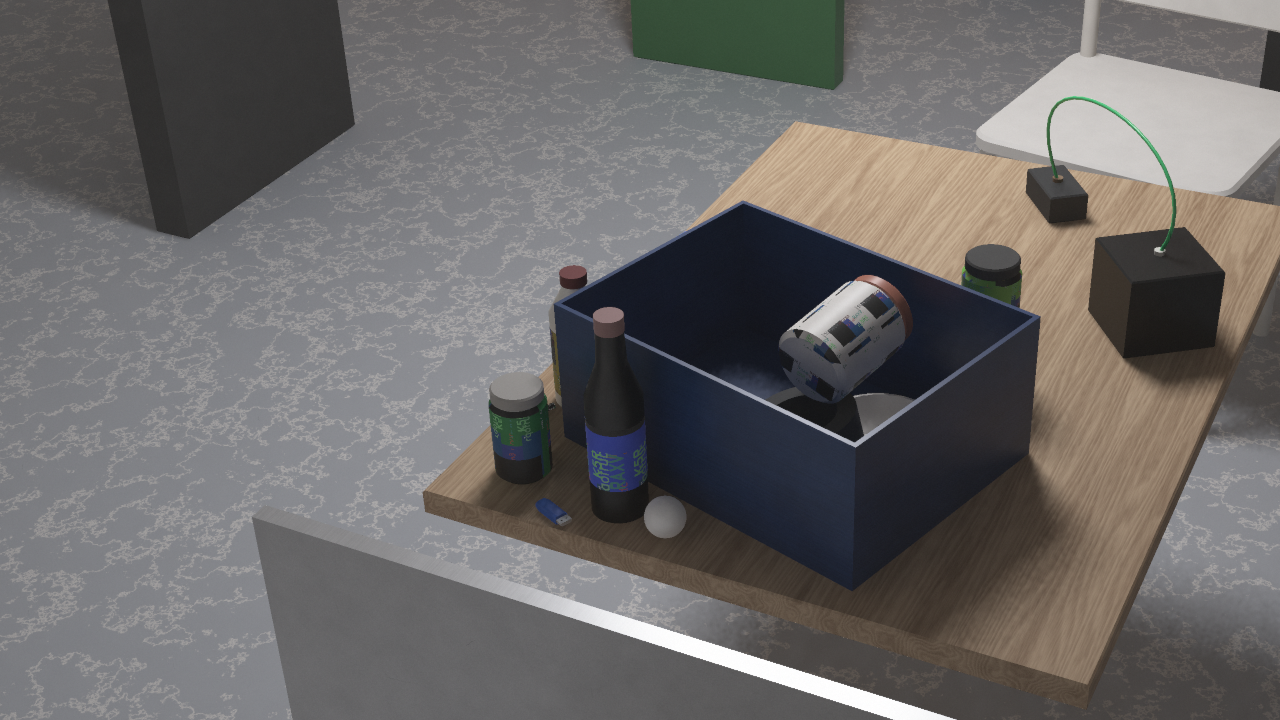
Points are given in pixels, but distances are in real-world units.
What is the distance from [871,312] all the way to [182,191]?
88.09 inches

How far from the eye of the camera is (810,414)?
6.198 ft

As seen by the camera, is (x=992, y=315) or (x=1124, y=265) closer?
(x=992, y=315)

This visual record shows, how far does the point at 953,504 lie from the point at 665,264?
41.8 centimetres

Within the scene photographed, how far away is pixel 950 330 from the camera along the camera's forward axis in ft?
6.28

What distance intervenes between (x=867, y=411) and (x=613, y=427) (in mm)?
324

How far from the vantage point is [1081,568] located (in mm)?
1753

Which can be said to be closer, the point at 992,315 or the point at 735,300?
the point at 992,315

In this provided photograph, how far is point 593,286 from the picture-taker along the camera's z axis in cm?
191.8

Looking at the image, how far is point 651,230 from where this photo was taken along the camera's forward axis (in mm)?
3712

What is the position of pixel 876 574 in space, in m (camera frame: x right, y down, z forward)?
(0.230, 0.209, 1.760)

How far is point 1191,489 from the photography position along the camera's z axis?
2898mm

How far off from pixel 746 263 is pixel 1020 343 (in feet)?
1.30

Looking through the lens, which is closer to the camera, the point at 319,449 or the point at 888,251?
the point at 888,251

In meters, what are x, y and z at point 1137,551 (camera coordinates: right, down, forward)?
(0.488, 0.188, 1.771)

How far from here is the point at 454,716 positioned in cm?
167.0

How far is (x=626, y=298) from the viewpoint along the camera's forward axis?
1966 millimetres
